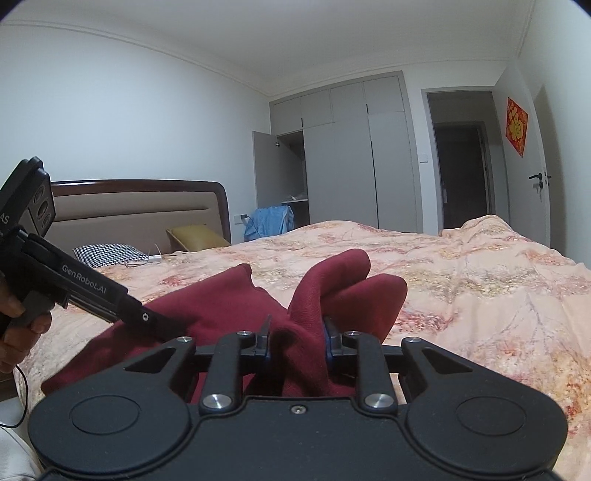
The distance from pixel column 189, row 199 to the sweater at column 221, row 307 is 2.175 m.
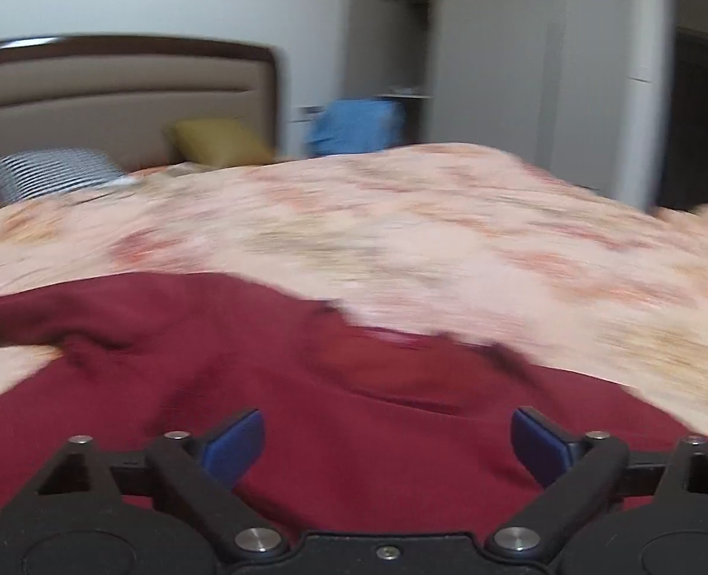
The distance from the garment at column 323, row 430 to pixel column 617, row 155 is 2.658 m.
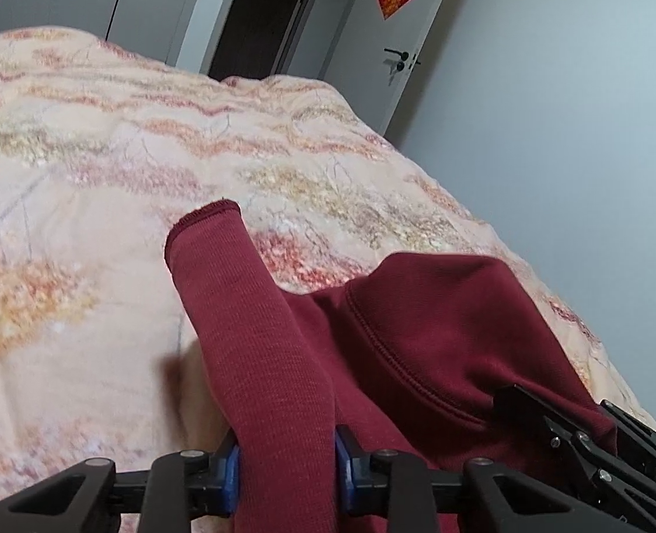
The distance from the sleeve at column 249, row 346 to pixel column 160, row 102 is 0.890 m.
